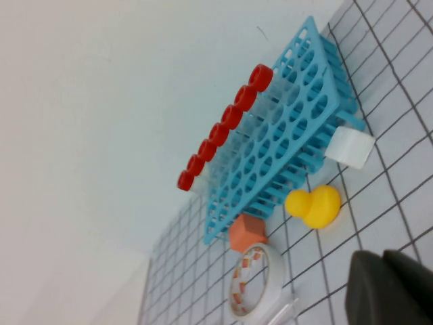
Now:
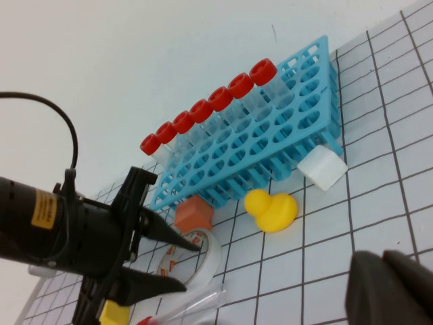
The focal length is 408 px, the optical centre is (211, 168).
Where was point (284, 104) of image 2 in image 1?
[293, 98]
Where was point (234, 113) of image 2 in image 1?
[251, 123]
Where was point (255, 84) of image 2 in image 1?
[258, 92]
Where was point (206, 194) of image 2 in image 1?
[251, 209]
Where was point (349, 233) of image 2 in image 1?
[396, 205]
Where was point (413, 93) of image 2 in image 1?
[414, 40]
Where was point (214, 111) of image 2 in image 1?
[230, 130]
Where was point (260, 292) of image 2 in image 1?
[330, 291]
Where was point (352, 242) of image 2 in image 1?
[402, 213]
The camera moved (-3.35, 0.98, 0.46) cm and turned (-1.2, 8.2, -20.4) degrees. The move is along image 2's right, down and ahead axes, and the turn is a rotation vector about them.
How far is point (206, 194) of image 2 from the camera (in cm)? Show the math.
In image 1: (251, 209)
Lens distortion: small
Corrected for the turn = (251, 209) rotated by (1.2, -8.2, 20.4) degrees = (178, 202)
Disparity in x = 178 - 206 = -28 px
Pixels from centre = 178 - 211 = -33 px
Depth = (focal length * move right - pixels from centre * move ahead) / disparity = (408 * (-3.35) - (-33) * 0.46) / (-28) = (-1366.8 - (-15.18)) / (-28) = -1351.62 / (-28) = 48.3 cm
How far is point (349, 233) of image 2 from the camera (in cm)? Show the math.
In image 1: (396, 205)
Lens distortion: small
Corrected for the turn = (396, 205) rotated by (1.2, -8.2, 20.4) degrees = (309, 244)
Disparity in x = 309 - 349 = -40 px
Pixels from centre = 309 - 211 = 98 px
Depth = (focal length * move right - pixels from centre * move ahead) / disparity = (408 * (-3.35) - 98 * 0.46) / (-40) = (-1366.8 - 45.08) / (-40) = -1411.88 / (-40) = 35.3 cm
